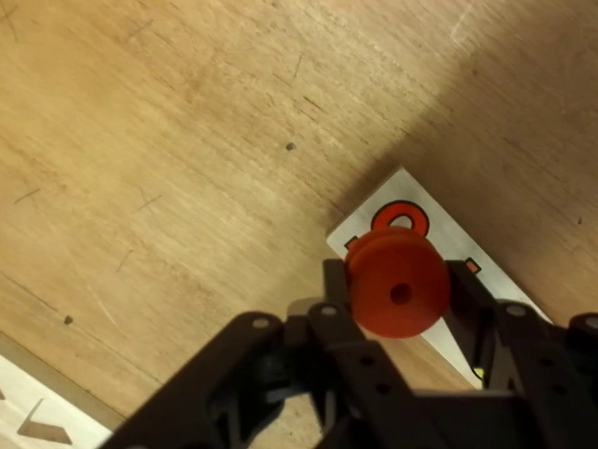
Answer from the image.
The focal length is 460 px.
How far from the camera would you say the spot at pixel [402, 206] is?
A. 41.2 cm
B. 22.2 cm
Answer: B.
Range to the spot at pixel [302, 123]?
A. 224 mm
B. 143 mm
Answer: A.
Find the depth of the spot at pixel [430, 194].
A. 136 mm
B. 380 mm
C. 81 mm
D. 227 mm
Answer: D.
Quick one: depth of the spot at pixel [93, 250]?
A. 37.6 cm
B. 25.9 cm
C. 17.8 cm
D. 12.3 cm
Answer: B.
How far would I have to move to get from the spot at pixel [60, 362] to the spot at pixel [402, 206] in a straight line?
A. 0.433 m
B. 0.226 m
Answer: B.
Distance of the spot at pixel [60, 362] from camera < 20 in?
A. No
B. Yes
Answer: B.
